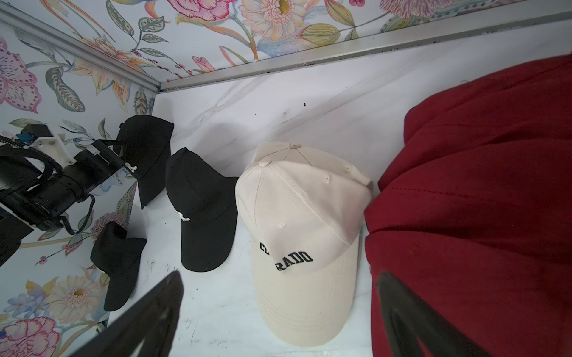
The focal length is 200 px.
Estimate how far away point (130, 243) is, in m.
0.52
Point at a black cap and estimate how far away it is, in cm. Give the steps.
Location: (199, 190)
Opposite edges: (200, 271), (202, 159)
Size in the image = √((202 - 200)² + (271 - 159)²) = 112 px
Actual size ≈ 20.2 cm
Distance from the camera = focal length × actual size / size in the image = 200 × 20.2 / 112 = 36.1 cm
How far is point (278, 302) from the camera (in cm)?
26.5
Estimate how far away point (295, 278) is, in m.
0.25
